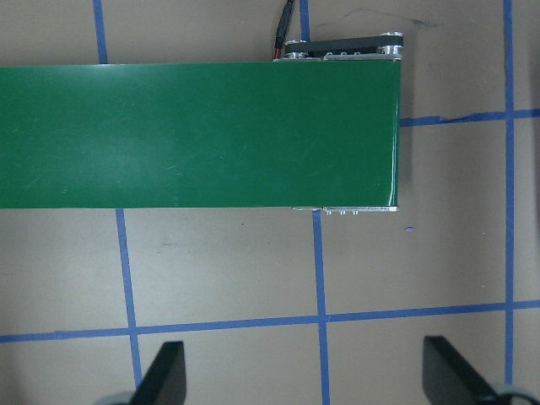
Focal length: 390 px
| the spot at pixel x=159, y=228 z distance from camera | 0.486 m |
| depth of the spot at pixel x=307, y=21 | 0.455 m |
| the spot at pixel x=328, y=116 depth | 0.401 m |
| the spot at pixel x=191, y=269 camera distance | 0.493 m |
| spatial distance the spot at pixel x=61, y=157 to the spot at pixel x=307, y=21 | 0.312 m |
